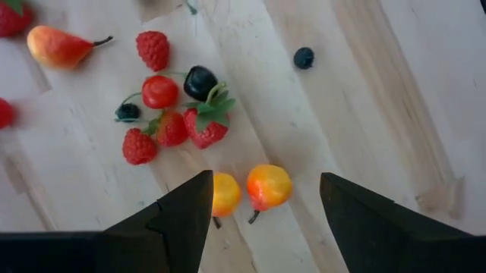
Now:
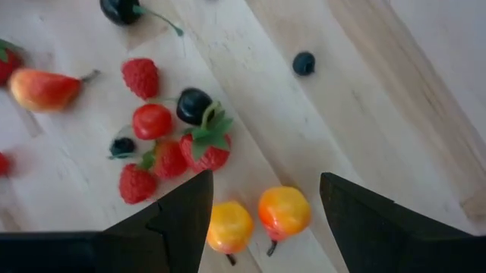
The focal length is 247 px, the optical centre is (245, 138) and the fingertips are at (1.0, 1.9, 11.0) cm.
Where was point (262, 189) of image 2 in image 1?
[252, 165]
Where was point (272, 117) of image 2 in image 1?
[269, 103]
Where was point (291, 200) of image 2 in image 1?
[276, 177]
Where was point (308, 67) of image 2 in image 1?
[307, 62]
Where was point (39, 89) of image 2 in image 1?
[55, 47]
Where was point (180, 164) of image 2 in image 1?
[182, 134]
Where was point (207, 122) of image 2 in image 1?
[211, 99]
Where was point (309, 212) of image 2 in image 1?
[290, 189]
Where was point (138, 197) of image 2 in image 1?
[140, 159]
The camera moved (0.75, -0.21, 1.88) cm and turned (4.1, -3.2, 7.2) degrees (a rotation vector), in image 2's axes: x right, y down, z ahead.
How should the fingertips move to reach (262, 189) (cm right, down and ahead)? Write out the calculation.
Same point in image 1: (252, 165)
Lens distortion: small
Without the rotation = (252, 165) rotated by (-4.1, 3.2, -7.2) degrees = (270, 181)
Disparity in x = 270 - 262 = 8 px, too small to triangulate
Estimated depth ≈ 16.8 cm
Right of the camera = (x - centre x) × depth / focal length = (262 - 245) × 16.8 / 247 = 1.2 cm
Down from the camera = (y - centre y) × depth / focal length = (189 - 138) × 16.8 / 247 = 3.5 cm
Offset = (right, down, depth) - fingertips = (1.2, 3.5, 16.8) - (1.0, 1.9, 11.0) = (0.2, 1.6, 5.8) cm
Would the fingertips close on that exact spot? no
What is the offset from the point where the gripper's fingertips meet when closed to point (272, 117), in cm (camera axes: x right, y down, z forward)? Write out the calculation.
Same point in image 1: (269, 103)
Lens distortion: small
Without the rotation = (269, 103) rotated by (-4.1, 3.2, -7.2) degrees = (279, 117)
Disparity in x = 279 - 272 = 7 px, too small to triangulate
Estimated depth ≈ 16.7 cm
Right of the camera = (x - centre x) × depth / focal length = (272 - 245) × 16.7 / 247 = 1.8 cm
Down from the camera = (y - centre y) × depth / focal length = (117 - 138) × 16.7 / 247 = -1.4 cm
Offset = (right, down, depth) - fingertips = (1.8, -1.4, 16.7) - (1.0, 1.9, 11.0) = (0.8, -3.3, 5.7) cm
Would the fingertips close on that exact spot? no
